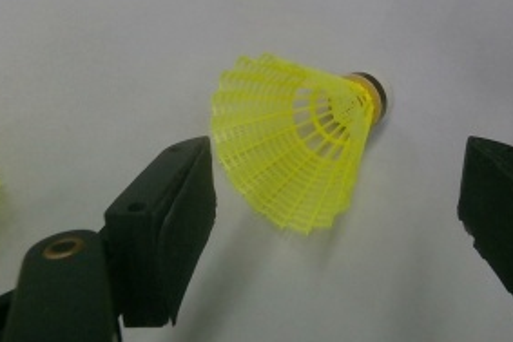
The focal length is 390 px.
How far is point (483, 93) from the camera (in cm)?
22.9
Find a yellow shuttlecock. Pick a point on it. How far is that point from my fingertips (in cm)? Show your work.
Where the fingertips would meet: pixel (333, 165), depth ≈ 11.4 cm
Yellow shuttlecock: pixel (294, 116), depth ≈ 17.0 cm
Forward = object depth - fingertip depth = 17.0 - 11.4 = 5.6 cm
Right of the fingertips ≈ -1.2 cm
Down from the fingertips ≈ -1.7 cm
Straight-line distance = sqrt(forward^2 + right^2 + down^2) = sqrt(5.6^2 + (-1.2)^2 + (-1.7)^2) = 6.0 cm
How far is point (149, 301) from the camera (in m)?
0.070
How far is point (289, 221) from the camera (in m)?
0.149
